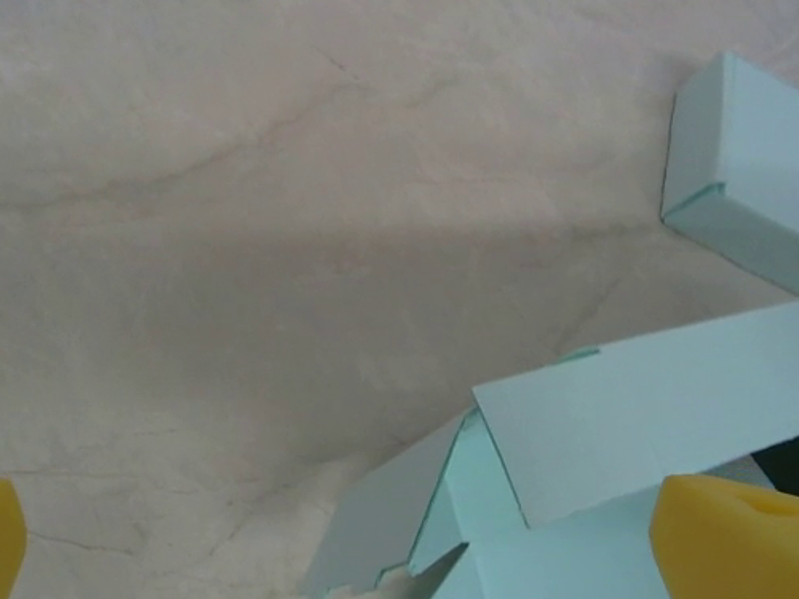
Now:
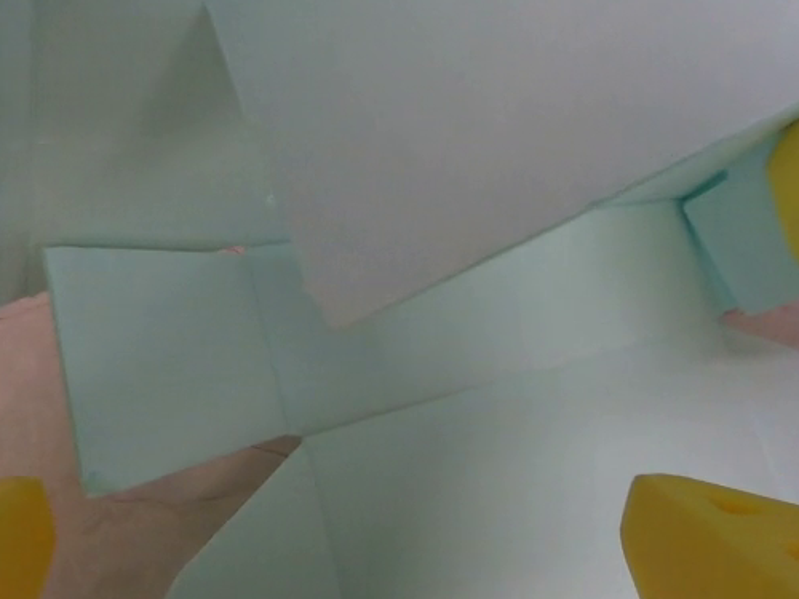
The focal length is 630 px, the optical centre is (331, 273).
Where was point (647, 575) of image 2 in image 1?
on the gripper
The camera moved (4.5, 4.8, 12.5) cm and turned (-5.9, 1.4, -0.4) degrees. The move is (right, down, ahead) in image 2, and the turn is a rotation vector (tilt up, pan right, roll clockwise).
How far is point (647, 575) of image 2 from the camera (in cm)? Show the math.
Same point in image 1: it moves with the camera, so can't triangulate
Depth by eye ≈ 8.8 cm
